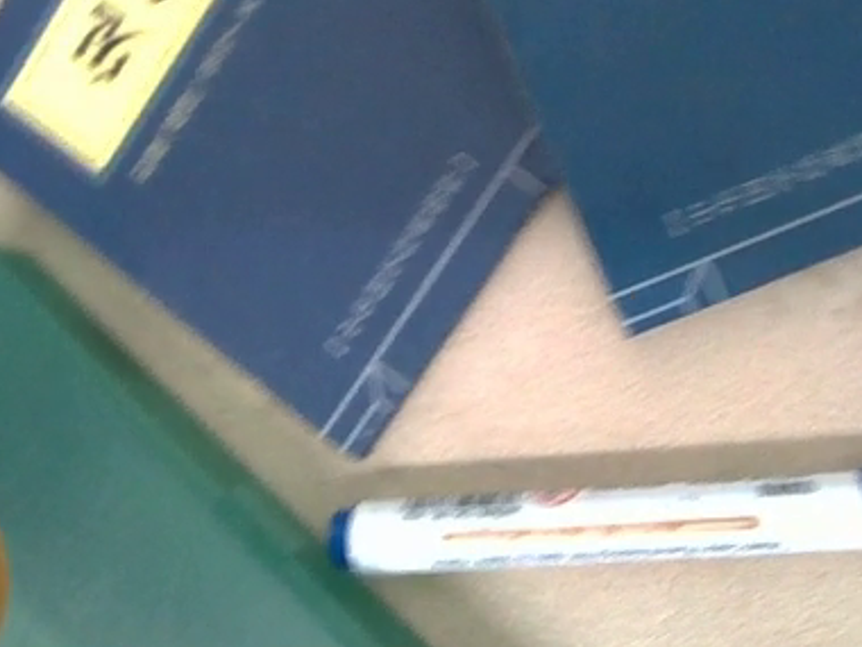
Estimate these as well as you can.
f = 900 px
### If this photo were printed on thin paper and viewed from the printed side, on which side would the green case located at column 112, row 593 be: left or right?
left

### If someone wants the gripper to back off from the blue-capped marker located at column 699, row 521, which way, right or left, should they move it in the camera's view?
left

